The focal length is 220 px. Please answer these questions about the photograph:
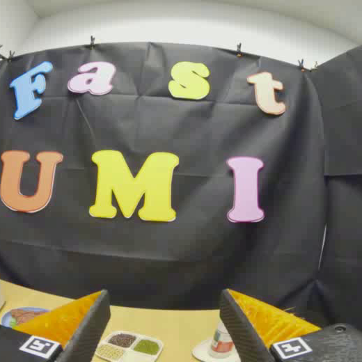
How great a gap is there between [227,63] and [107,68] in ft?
1.990

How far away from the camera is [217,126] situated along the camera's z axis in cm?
94.8

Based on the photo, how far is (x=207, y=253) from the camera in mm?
842

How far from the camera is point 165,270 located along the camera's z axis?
803 mm

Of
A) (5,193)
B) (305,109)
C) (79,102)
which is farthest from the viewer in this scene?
(305,109)

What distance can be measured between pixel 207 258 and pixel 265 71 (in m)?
1.134

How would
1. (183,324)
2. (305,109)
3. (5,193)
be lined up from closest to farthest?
1. (183,324)
2. (5,193)
3. (305,109)

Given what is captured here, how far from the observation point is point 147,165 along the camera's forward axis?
86.4cm

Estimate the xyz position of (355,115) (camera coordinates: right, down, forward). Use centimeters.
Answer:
(87.0, -39.1, 80.5)

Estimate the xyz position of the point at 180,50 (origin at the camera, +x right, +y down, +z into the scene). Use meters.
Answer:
(0.004, -0.778, 0.973)

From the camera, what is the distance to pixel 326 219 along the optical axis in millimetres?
934

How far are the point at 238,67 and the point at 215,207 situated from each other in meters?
0.858

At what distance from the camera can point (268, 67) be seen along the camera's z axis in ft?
3.426

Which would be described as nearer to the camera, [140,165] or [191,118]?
[140,165]

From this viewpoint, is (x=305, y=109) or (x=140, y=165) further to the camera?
(x=305, y=109)

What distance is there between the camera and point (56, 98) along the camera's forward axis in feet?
2.735

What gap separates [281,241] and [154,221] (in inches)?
22.49

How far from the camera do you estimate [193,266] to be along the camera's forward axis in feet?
2.703

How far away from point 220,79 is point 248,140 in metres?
0.384

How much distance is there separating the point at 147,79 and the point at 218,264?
0.970 meters

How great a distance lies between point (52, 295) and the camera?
0.626 meters

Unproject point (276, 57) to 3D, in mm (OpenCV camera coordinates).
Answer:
(579, -863, 1059)

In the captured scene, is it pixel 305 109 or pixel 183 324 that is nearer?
pixel 183 324
